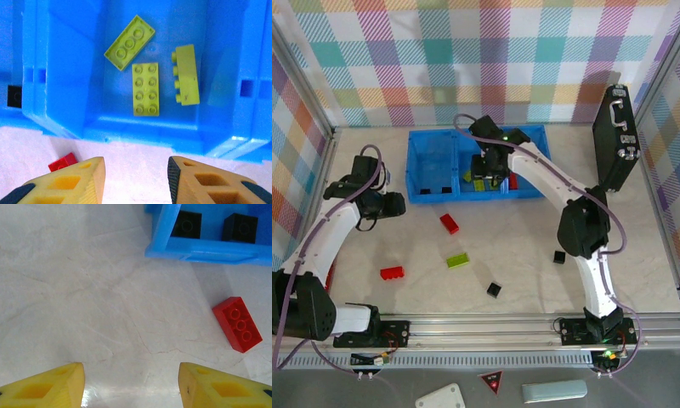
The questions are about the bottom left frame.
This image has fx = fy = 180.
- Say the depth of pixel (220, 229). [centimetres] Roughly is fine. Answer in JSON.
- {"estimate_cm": 24}
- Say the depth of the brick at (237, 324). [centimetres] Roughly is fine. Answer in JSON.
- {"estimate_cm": 23}
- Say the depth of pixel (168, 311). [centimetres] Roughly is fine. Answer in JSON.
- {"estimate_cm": 24}
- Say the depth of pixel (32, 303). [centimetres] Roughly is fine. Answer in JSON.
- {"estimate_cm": 21}
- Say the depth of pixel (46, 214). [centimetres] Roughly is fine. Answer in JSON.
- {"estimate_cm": 20}
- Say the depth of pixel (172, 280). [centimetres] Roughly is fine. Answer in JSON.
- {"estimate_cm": 23}
